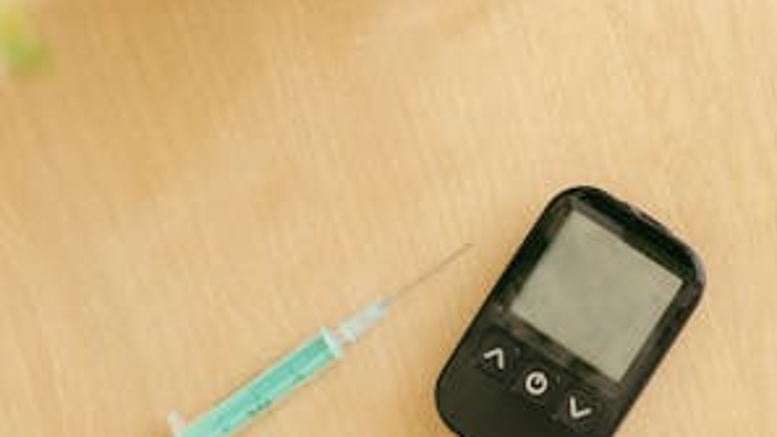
**From the camera, how far is the glucometer screen? A rough figure will do. Don't use digits.**
Sixty-nine centimetres.

**Camera-to-pixel column 30, row 278 range? A rough figure will do. Don't use digits.**
Sixty-nine centimetres.

**Measure the straight-line distance from pixel column 153, row 48 to the syringe seen at column 270, row 388. A rough figure will do. Don't use digits.**
Ten centimetres.

**So is the black glucometer further from the camera than 100 centimetres, would you say?**
No.

**Along the viewing direction, how far away is pixel column 665, row 210? A rough figure will do. Don't use digits.**
Sixty-nine centimetres.

**need distance the glucometer screen seen at column 595, row 294 to pixel column 103, row 43
A rough figure will do. Don't use digits.**
Fifteen centimetres.

